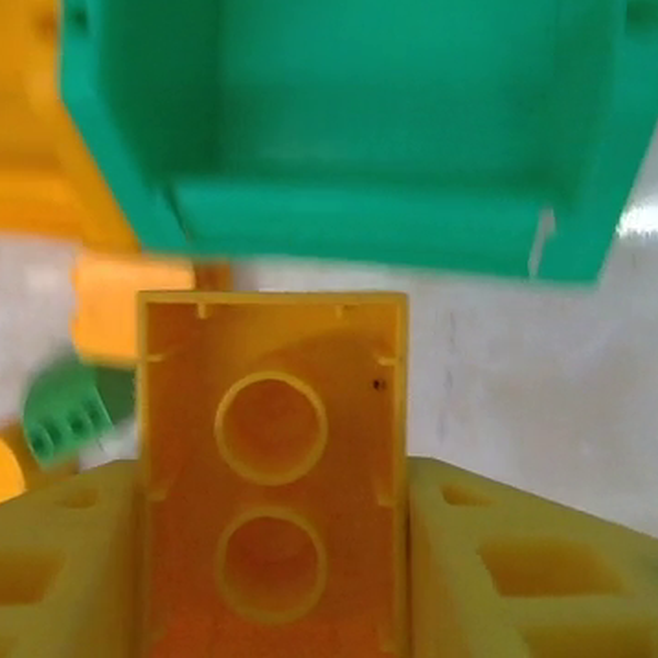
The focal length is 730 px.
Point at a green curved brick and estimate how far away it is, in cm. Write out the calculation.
Position in the image: (78, 401)
Edge pixels: (26, 436), (121, 370)
Apparent span = √((121 − 26)² + (436 − 370)²) = 116 px
Actual span ≈ 3.5 cm
Distance from the camera = focal length × actual span ÷ apparent span = 730 × 3.5 ÷ 116 = 22.0 cm
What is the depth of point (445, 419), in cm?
21.8
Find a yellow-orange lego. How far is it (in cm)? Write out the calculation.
Position in the image: (272, 392)
Edge pixels: (142, 475), (405, 475)
Apparent span = 405 − 142 = 263 px
Actual span ≈ 3.0 cm
Distance from the camera = focal length × actual span ÷ apparent span = 730 × 3.0 ÷ 263 = 8.3 cm
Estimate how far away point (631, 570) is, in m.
0.064
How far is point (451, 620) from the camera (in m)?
0.067
